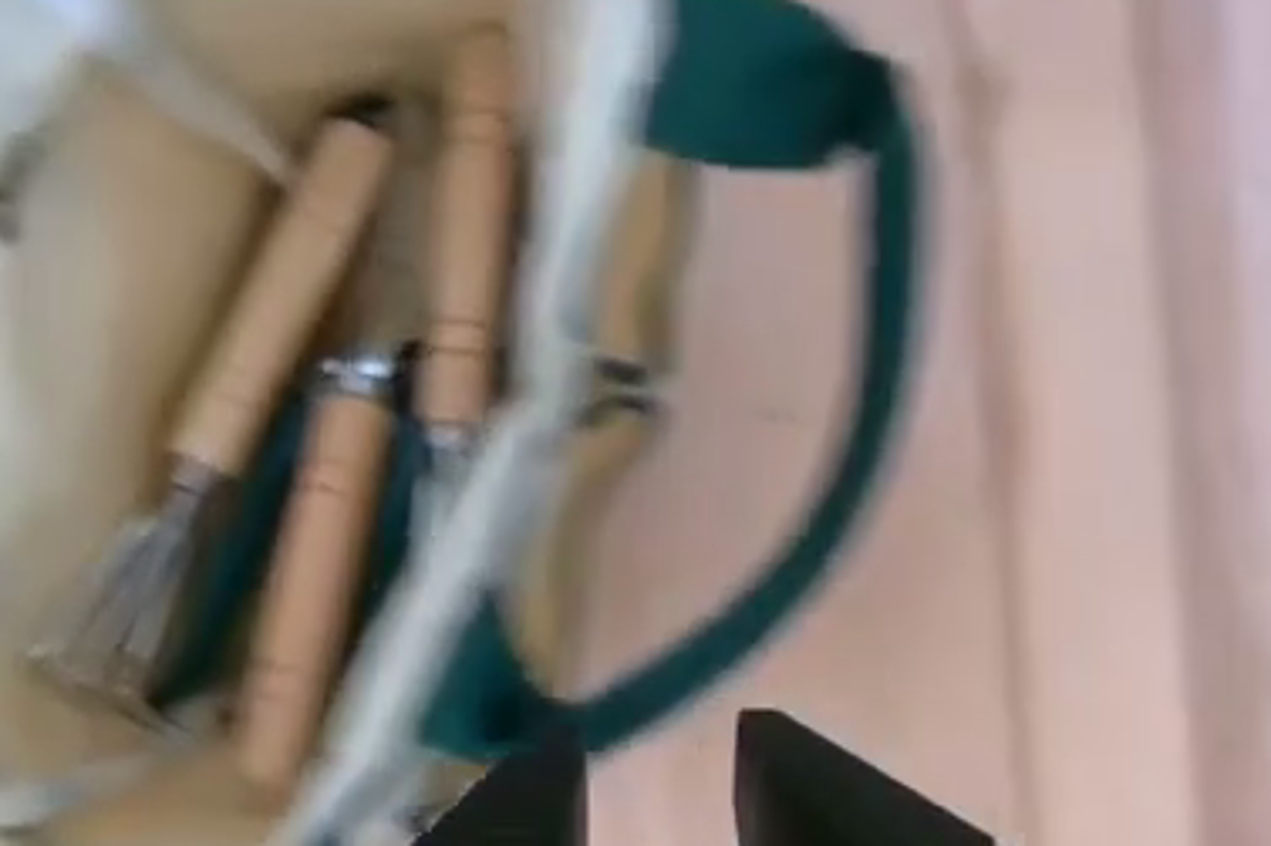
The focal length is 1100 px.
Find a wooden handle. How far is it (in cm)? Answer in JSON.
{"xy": [264, 331], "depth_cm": 26.4}
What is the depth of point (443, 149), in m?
0.268
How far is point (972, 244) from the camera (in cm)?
29.3
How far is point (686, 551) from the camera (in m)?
0.300
